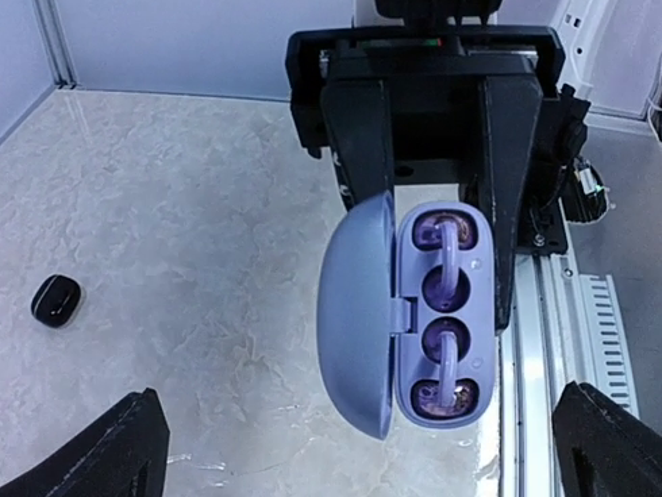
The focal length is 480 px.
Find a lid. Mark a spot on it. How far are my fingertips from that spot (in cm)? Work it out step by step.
Where the fingertips would meet: pixel (358, 420), depth ~ 9.4 cm
Lid: pixel (355, 318), depth ~ 10.5 cm
Ahead = object depth - fingertip depth = 10.5 - 9.4 = 1.1 cm
Right of the fingertips ~ -0.1 cm
Down from the fingertips ~ -2.1 cm
Total distance = sqrt(ahead**2 + right**2 + down**2) = sqrt(1.1**2 + (-0.1)**2 + (-2.1)**2) = 2.4 cm
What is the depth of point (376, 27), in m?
0.166
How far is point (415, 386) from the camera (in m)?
0.116
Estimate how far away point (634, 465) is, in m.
0.061
